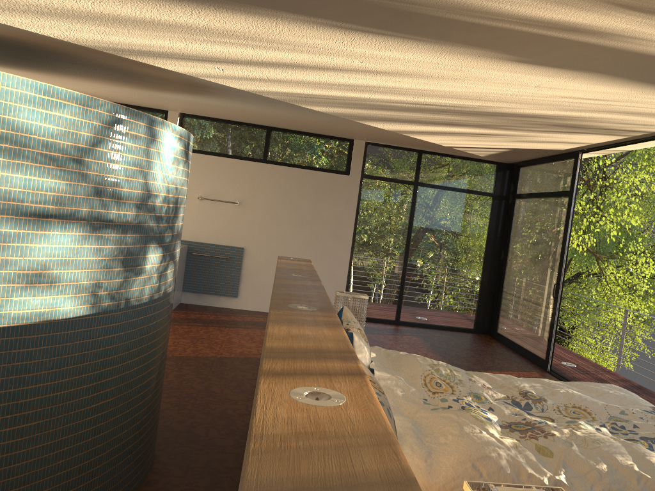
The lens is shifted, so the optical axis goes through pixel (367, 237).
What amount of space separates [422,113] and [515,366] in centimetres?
391

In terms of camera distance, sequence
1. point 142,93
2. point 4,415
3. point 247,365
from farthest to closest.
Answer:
1. point 247,365
2. point 142,93
3. point 4,415

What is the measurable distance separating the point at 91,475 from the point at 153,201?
1143 mm

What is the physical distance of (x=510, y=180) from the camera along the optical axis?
26.6 ft

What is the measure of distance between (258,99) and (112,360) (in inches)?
62.0

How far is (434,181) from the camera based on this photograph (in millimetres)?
7968

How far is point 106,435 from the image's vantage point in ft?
7.65

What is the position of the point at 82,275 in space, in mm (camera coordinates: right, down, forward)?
(-1058, 144, 2099)

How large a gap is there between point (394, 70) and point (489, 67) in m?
0.39

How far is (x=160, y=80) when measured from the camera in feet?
9.44

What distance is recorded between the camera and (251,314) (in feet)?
23.9

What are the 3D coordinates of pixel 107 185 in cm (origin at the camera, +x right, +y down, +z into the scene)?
(-99, -20, 215)

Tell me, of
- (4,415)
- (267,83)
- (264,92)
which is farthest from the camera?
(264,92)

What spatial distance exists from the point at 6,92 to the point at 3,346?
2.74 feet

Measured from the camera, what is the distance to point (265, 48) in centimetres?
200

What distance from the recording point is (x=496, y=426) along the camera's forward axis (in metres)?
2.42

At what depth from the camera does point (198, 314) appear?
685 cm

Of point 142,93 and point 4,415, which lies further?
point 142,93

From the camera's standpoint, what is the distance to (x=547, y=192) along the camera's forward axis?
6.87 meters

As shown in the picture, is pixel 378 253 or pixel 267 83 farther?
pixel 378 253

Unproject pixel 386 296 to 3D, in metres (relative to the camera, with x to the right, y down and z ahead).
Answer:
(0.27, 0.83, 7.95)

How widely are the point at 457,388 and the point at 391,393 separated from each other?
15.1 inches

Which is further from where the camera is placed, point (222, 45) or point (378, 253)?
point (378, 253)
